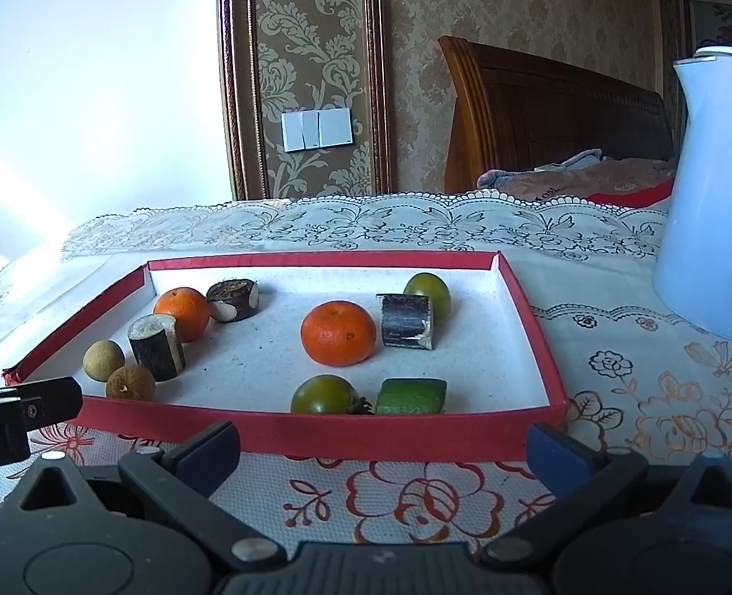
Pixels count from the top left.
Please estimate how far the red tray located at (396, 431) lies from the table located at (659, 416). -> 151 mm
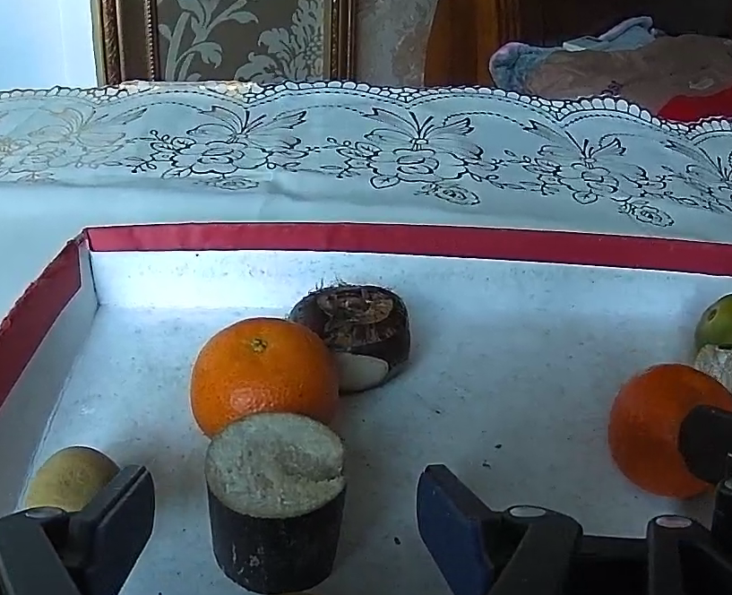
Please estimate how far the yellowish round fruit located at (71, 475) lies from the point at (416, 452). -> 102 mm
